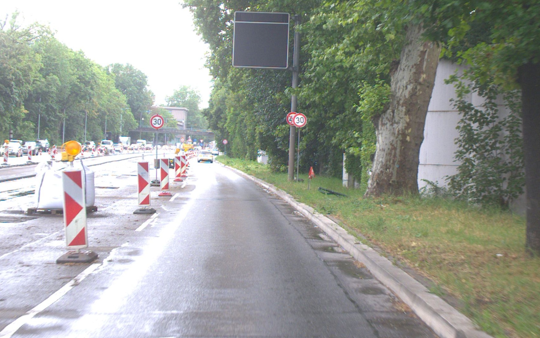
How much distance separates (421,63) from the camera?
2683 centimetres

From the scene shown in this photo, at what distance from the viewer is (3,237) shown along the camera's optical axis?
18.2m

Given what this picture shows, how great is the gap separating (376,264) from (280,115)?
1663 inches

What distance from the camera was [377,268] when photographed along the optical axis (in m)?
14.1

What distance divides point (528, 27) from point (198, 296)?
4.49 m

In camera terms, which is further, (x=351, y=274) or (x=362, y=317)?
(x=351, y=274)

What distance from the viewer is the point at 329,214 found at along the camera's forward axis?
2339cm

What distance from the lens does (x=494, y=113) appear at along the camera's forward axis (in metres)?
26.8

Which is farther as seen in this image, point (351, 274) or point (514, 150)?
point (514, 150)

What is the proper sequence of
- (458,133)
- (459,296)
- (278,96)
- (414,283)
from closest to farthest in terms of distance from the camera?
1. (459,296)
2. (414,283)
3. (458,133)
4. (278,96)

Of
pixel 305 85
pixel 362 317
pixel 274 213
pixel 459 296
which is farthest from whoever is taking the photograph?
pixel 305 85

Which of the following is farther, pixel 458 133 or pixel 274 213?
pixel 458 133

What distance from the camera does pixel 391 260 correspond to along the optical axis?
1395cm

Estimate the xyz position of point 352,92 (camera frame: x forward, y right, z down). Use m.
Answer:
(39.78, 2.96, -2.74)

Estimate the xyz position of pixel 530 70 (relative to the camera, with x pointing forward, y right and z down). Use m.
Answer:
(13.89, 3.28, -1.23)

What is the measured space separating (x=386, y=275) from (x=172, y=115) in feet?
110

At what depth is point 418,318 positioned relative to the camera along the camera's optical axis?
1006cm

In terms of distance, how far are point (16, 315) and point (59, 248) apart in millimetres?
6693

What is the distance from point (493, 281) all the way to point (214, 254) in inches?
214

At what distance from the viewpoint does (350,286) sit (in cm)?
1209

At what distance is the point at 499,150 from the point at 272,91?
3014cm

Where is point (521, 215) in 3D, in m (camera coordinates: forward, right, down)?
(23.00, 5.23, 0.97)

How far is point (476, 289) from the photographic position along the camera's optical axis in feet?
34.7
